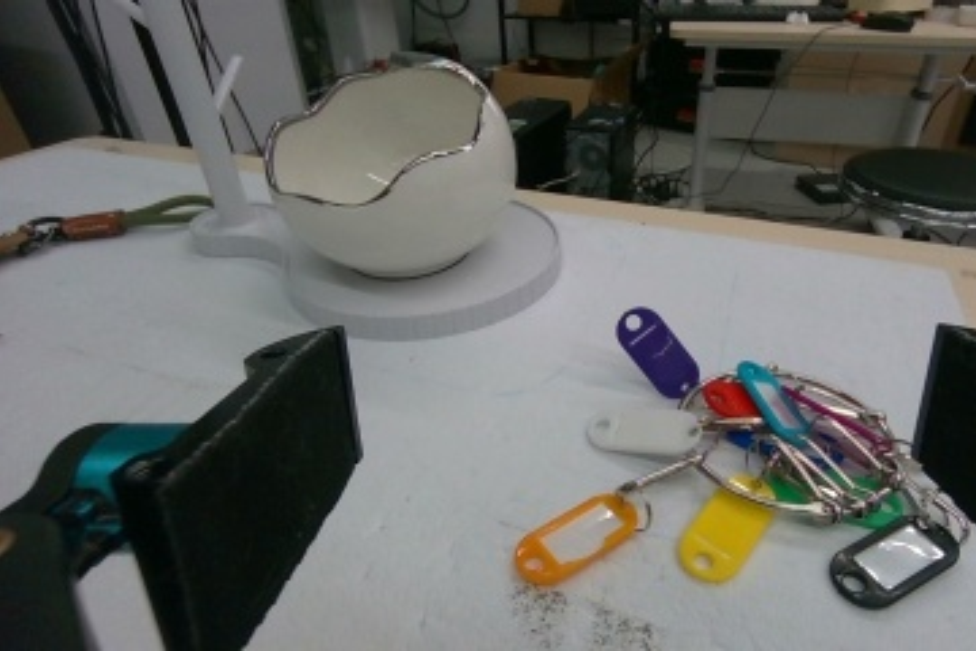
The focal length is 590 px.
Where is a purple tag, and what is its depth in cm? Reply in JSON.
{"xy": [649, 343], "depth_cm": 26.2}
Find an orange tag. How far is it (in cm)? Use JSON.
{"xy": [586, 533], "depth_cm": 20.7}
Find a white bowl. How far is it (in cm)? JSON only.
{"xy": [421, 185], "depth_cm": 27.9}
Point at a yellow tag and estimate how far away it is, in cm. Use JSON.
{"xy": [730, 524], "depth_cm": 20.9}
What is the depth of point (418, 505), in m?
0.220
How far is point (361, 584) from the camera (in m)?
0.194
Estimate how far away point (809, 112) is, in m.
1.725
